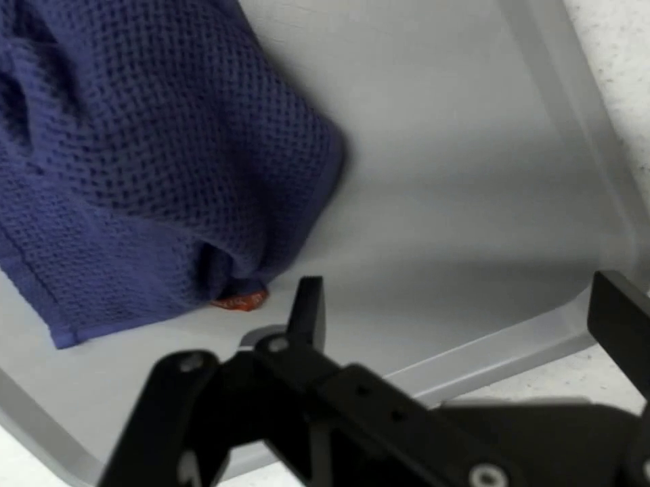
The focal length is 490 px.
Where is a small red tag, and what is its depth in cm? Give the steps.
Pixel: (238, 303)
Edges: (220, 308), (266, 298)
Size in pixels = √((266 − 220)² + (308 − 298)²) = 47 px
True size ≈ 2.9 cm
Distance = focal length × true size ÷ size in pixels = 490 × 2.9 ÷ 47 = 30.2 cm
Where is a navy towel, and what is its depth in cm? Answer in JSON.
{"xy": [135, 161], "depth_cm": 17.5}
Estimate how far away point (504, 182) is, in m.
0.243
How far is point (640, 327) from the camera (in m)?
0.130
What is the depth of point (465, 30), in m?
0.216
